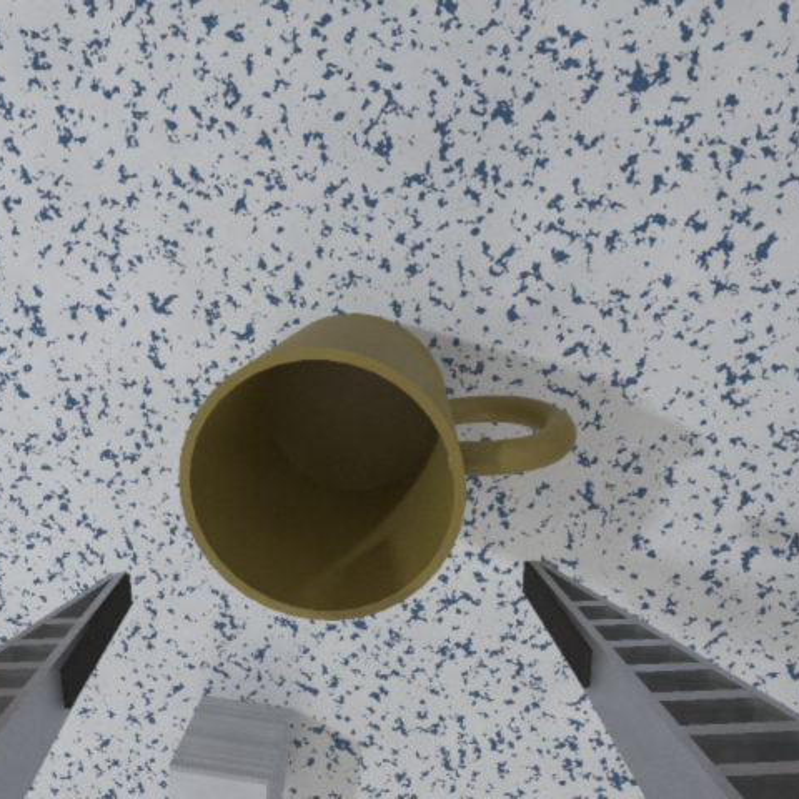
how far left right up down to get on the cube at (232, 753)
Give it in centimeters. Left 4.1 centimeters; down 12.8 centimeters
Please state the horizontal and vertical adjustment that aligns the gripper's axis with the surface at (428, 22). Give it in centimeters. Right 3.7 centimeters; up 15.8 centimeters
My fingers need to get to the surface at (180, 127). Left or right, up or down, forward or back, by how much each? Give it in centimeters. Left 5.5 centimeters; up 12.6 centimeters; forward 11.9 centimeters
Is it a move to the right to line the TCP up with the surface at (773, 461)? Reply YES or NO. YES
